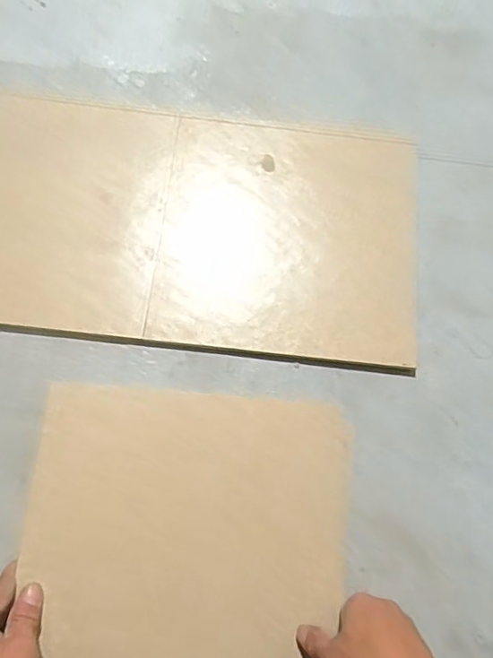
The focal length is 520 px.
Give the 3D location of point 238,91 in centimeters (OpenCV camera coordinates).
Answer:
(-1.0, -30.6, 66.7)

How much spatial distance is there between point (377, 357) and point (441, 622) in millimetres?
264

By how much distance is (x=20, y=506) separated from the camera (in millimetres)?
513

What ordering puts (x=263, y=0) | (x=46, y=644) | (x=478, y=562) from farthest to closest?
1. (x=263, y=0)
2. (x=478, y=562)
3. (x=46, y=644)

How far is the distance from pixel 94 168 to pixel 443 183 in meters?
0.427

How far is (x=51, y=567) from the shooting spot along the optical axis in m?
0.472

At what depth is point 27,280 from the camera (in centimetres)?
56.7

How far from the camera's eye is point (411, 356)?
1.851 feet

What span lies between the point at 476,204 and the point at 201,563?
1.711 ft

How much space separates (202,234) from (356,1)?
41.3cm

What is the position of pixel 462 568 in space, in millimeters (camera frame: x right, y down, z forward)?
(216, 240, 517)

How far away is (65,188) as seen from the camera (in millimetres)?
604

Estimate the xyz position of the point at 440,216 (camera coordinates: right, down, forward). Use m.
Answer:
(0.238, -0.138, 0.634)

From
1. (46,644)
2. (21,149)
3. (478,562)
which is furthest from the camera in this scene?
(21,149)

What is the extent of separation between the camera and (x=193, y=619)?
1.571ft

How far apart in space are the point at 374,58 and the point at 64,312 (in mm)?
522

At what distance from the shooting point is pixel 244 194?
61.7 cm

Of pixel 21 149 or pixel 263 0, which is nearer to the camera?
pixel 21 149

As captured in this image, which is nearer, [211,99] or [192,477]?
[192,477]

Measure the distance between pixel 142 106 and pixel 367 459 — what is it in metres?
0.502

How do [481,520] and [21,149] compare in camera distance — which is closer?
[481,520]

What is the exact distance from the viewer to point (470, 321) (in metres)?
0.592

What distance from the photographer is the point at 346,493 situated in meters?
0.519
